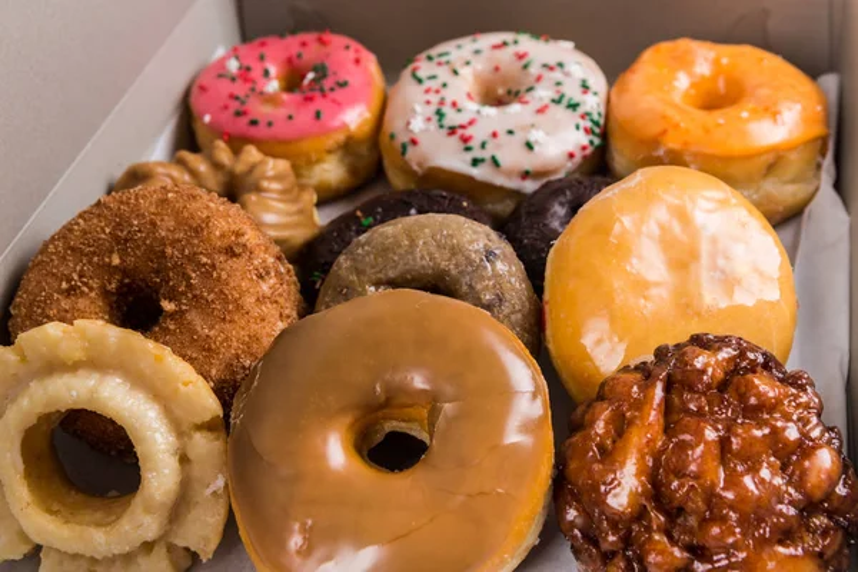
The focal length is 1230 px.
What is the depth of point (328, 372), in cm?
36.7
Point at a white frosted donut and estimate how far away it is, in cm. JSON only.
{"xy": [495, 117], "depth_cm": 49.6}
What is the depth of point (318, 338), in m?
0.373
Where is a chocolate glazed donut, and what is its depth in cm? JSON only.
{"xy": [439, 269], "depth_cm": 41.7}
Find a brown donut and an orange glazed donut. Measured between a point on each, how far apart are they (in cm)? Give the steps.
Brown donut: at (163, 285), depth ≈ 41.5 cm
Orange glazed donut: at (722, 122), depth ≈ 47.4 cm
Difference in the image plane ≈ 21.3 cm
Depth difference = 47.4 - 41.5 = 5.9 cm
Total distance = √(difference in the image plane² + depth difference²) = √(21.3² + 5.9²) = 22.1 cm
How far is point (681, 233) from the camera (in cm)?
40.4
